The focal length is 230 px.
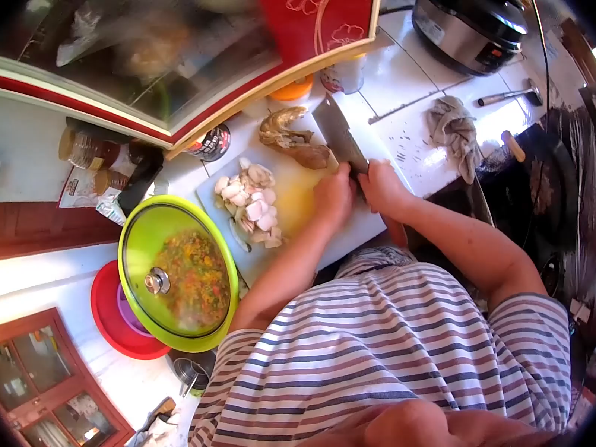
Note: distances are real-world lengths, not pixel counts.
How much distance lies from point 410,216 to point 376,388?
0.816 feet

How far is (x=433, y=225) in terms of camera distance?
11.37 inches

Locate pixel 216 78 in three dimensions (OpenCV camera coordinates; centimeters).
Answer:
(-13.6, -24.4, 31.2)

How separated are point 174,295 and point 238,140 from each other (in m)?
0.415

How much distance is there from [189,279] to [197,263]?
0.153ft

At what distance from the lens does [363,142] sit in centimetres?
45.4

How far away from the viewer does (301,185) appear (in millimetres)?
473

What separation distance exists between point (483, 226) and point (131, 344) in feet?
6.366

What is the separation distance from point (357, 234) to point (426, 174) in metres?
0.210

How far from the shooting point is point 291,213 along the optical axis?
1.551 feet

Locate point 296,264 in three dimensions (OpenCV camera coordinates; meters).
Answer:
(-0.002, 0.064, 0.353)

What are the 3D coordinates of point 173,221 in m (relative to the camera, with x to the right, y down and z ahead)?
(-0.327, -0.005, 0.537)

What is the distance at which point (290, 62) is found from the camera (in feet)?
1.114

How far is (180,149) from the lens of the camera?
36.9 cm

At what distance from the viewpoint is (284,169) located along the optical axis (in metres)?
0.483

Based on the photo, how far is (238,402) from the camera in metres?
0.160

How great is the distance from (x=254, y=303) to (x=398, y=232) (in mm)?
263

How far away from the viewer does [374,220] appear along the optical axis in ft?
1.539
